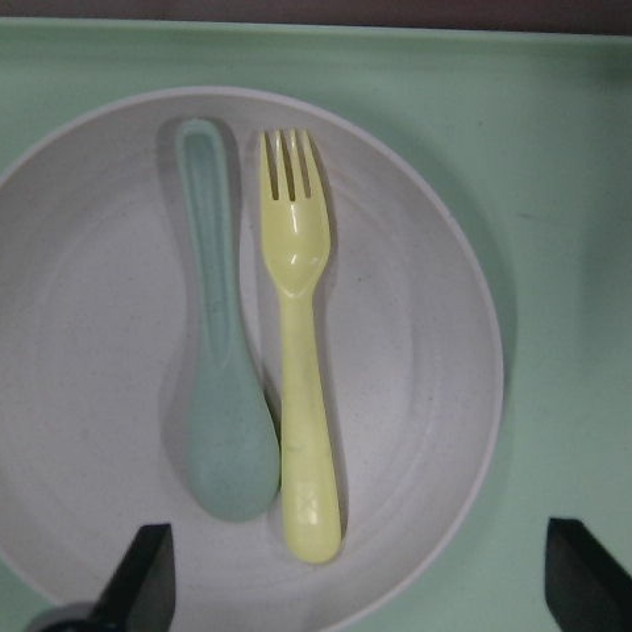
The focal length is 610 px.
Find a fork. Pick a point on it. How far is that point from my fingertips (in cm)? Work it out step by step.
Where the fingertips would meet: at (356, 538), depth ≈ 16.0 cm
Fork: at (295, 216), depth ≈ 21.6 cm
Ahead = object depth - fingertip depth = 21.6 - 16.0 = 5.6 cm
Right of the fingertips ≈ -1.7 cm
Down from the fingertips ≈ -9.4 cm
Total distance = √(ahead² + right² + down²) = √(5.6² + (-1.7)² + (-9.4)²) = 11.1 cm
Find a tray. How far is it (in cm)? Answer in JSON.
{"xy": [573, 152], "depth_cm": 22.9}
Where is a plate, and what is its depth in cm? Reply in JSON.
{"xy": [63, 325], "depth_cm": 23.1}
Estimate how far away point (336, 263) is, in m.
0.23
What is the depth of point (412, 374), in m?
0.24
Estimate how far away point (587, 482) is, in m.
0.24
